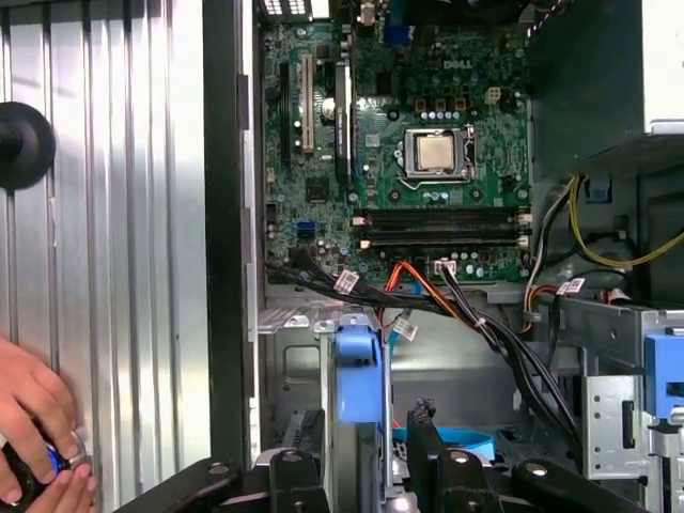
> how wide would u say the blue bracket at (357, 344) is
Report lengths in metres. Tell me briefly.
Around 0.025 metres across.
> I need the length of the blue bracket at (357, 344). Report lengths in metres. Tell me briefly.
I'd put the blue bracket at (357, 344) at 0.053 metres.
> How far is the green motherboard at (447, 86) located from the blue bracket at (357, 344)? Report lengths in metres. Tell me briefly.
I get 0.275 metres.
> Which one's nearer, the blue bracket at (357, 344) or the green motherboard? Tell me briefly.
The blue bracket is nearer.
